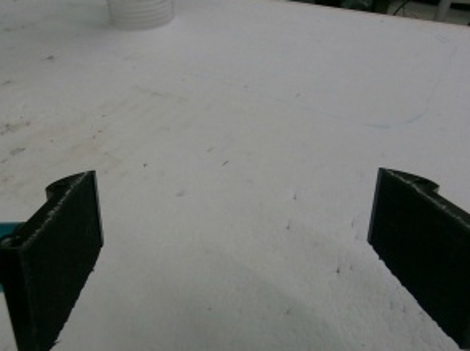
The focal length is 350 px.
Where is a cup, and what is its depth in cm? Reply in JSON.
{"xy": [139, 2], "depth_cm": 34.3}
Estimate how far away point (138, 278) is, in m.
0.140
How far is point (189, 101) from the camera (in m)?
0.244
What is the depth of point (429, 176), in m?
0.173
